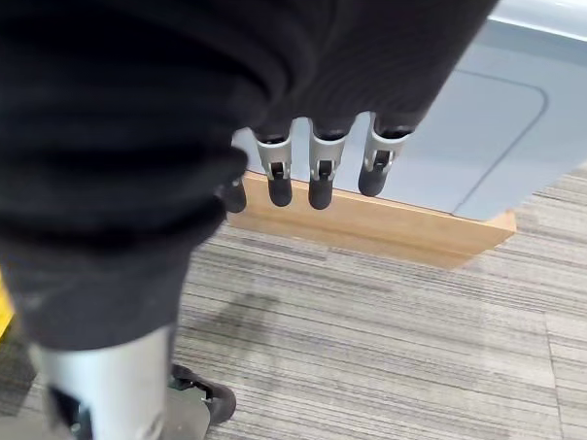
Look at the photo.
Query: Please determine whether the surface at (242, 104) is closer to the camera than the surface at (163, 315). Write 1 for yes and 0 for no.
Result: 1
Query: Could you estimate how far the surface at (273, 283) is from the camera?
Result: 62.8 cm
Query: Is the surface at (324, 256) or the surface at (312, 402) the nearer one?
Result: The surface at (312, 402)
